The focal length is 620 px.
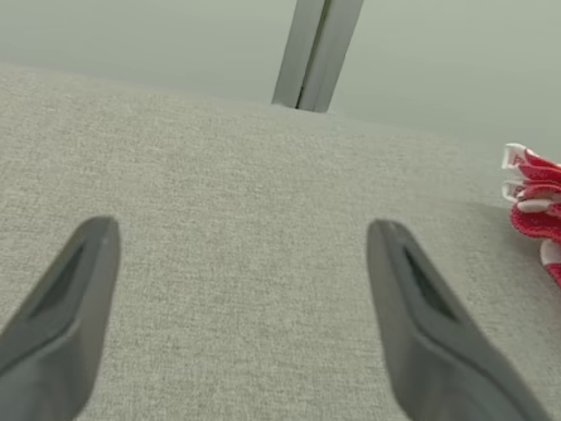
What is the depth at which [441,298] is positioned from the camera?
90 millimetres

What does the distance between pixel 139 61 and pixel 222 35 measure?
10.7 cm

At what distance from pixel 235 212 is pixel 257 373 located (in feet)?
0.341

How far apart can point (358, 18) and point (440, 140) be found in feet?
1.024

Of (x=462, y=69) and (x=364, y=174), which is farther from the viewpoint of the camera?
(x=462, y=69)

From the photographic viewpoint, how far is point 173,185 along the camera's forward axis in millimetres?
330

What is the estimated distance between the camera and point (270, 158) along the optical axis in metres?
0.383

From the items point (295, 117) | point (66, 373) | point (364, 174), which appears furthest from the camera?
point (295, 117)

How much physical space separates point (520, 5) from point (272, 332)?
648 mm

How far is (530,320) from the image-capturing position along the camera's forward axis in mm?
309

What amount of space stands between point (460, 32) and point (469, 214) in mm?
458

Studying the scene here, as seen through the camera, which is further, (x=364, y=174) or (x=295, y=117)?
(x=295, y=117)

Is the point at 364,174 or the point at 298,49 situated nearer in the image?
the point at 364,174

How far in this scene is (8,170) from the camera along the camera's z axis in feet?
1.000

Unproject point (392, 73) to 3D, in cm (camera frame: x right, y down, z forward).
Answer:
(14.1, -17.4, 79.1)

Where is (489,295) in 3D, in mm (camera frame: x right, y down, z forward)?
(104, 42, 317)

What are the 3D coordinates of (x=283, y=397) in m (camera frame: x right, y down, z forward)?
(0.001, 0.071, 0.236)

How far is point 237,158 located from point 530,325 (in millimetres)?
182

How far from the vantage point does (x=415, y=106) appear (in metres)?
0.820

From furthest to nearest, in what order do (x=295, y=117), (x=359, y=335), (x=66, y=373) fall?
(x=295, y=117), (x=359, y=335), (x=66, y=373)

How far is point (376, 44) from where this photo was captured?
0.766 meters

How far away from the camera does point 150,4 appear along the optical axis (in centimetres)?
70.2

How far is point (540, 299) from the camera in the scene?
1.072 feet
